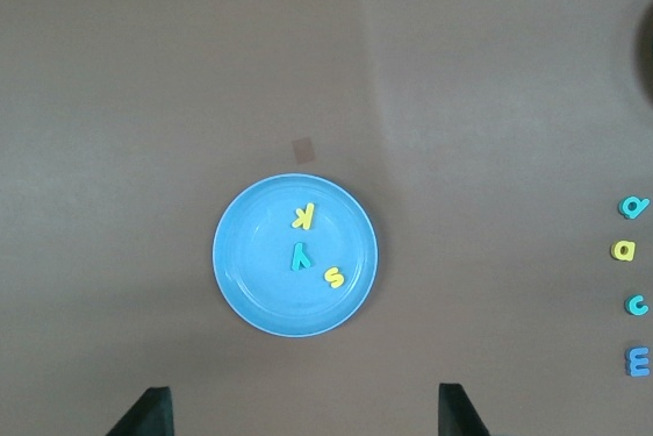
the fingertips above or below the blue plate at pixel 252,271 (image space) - below
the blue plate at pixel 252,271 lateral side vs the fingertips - left
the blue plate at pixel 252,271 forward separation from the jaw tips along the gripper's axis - 39.5 cm
